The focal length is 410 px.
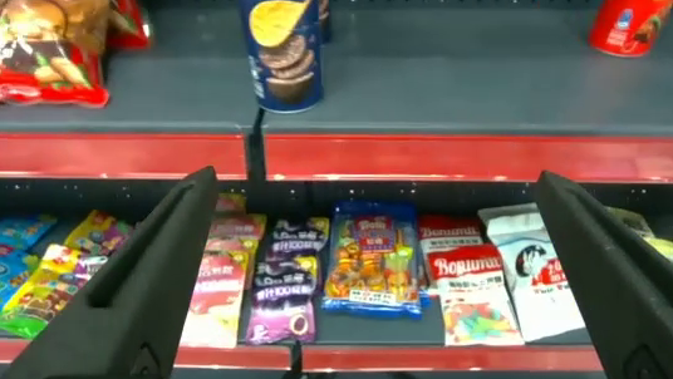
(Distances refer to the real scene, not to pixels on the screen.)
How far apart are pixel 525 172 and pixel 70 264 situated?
77.1 cm

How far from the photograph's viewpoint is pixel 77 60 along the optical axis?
0.400 meters

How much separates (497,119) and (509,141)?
2.4 centimetres

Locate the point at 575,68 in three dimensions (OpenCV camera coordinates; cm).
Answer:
(25.5, -12.9, 43.3)

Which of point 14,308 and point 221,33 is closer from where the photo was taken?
point 221,33

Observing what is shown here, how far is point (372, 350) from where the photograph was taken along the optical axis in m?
0.630

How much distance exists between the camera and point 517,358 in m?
0.635

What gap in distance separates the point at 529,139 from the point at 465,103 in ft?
0.224

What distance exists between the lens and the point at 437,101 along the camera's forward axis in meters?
0.387

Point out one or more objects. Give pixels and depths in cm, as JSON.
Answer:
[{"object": "shelf", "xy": [499, 157], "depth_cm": 35.3}]

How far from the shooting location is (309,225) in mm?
781

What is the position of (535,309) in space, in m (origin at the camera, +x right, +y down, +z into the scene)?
(0.323, 0.195, 0.650)

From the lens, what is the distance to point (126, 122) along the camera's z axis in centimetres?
37.2

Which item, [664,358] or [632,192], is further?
[632,192]

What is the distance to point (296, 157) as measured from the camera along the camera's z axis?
35.8cm

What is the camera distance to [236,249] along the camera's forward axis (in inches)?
28.74

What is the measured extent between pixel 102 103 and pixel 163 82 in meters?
0.061

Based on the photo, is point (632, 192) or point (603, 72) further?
point (632, 192)
